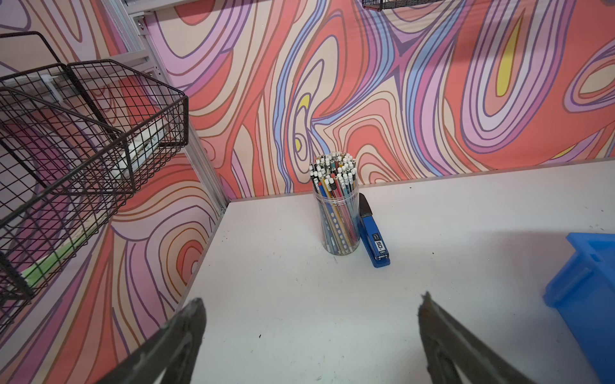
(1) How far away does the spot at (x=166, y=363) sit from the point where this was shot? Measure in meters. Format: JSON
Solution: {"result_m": 0.074}
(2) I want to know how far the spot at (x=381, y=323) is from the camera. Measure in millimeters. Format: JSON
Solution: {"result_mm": 347}
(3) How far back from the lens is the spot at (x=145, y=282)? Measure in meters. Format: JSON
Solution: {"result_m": 0.402}
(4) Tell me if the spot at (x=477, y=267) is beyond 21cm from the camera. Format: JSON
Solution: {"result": true}
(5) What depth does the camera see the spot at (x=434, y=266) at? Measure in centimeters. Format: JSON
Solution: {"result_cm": 40.4}
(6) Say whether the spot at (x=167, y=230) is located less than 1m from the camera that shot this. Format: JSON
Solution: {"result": true}
